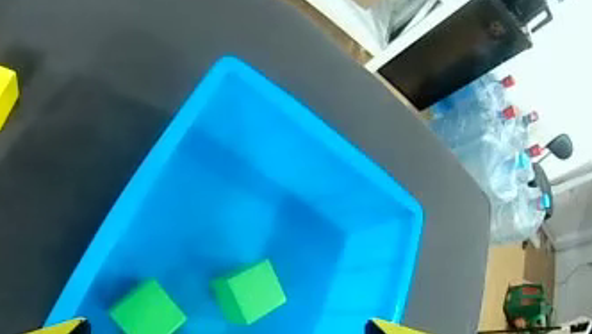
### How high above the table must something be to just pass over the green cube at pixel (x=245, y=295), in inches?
1.5

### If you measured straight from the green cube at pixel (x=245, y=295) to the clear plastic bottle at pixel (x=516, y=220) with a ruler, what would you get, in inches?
53.8

